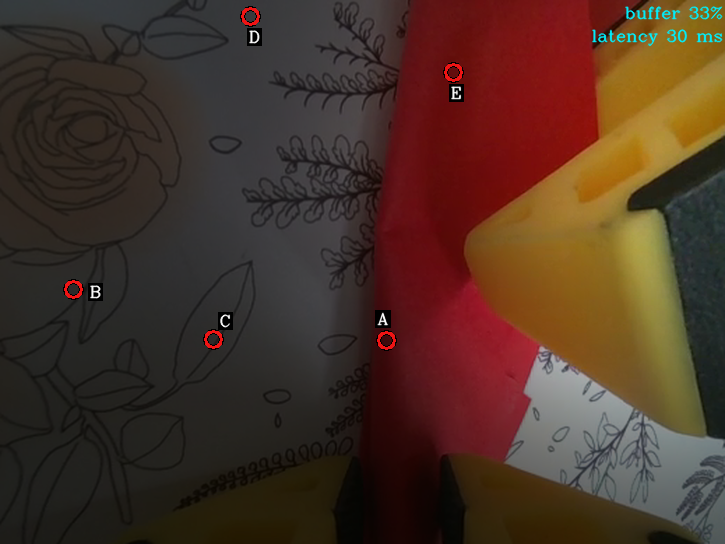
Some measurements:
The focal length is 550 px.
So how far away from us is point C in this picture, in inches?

The camera is 3.3 in from point C.

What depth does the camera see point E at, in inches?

Somewhere near 3.8 in.

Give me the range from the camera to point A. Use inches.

About 3.7 in.

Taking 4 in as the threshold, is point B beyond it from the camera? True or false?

False.

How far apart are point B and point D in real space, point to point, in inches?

approx 1.9 in

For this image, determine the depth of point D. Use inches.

Approximately 3.4 in.

